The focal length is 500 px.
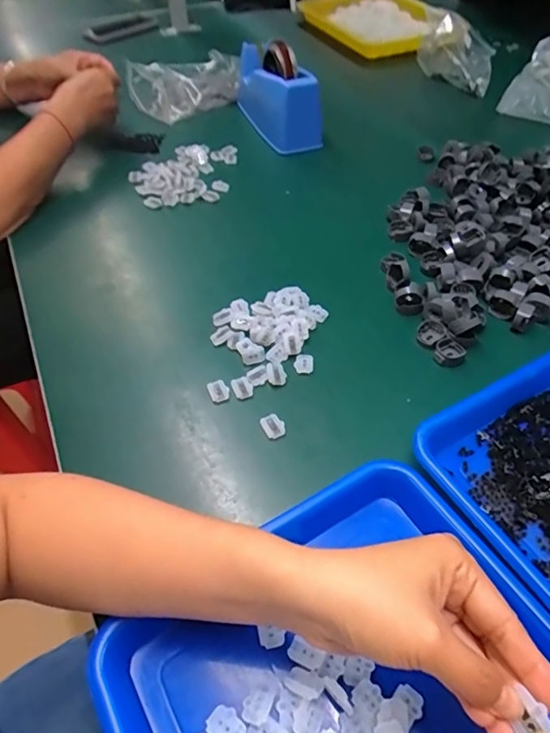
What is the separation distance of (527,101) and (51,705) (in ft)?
3.183

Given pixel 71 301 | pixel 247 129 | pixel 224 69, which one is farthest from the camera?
pixel 224 69

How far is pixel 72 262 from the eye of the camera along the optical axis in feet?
1.863

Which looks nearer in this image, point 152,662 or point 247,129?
point 152,662

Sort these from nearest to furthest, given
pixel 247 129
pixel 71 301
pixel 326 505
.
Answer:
pixel 326 505, pixel 71 301, pixel 247 129

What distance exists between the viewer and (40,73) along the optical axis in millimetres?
780

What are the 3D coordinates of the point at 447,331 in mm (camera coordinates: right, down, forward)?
(165, -34, 479)

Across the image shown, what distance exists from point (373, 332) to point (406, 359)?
4.5 cm

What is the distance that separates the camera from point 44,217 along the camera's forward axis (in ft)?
2.058

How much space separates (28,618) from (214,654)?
2.977 ft

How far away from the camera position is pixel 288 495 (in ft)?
1.263

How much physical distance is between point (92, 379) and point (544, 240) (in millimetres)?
506

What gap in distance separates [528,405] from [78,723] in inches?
17.72

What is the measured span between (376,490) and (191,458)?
150 mm

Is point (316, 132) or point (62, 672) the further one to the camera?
point (316, 132)

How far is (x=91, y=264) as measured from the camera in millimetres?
566

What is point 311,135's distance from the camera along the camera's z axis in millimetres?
707

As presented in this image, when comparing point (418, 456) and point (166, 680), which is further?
point (418, 456)

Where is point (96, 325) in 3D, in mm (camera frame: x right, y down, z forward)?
(-184, -42, 515)

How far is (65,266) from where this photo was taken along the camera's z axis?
0.559 meters

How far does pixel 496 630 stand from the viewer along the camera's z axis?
0.236 metres

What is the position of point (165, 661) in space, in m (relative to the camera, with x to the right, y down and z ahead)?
(-0.068, 0.182, 0.309)

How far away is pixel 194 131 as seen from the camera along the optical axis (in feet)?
2.533
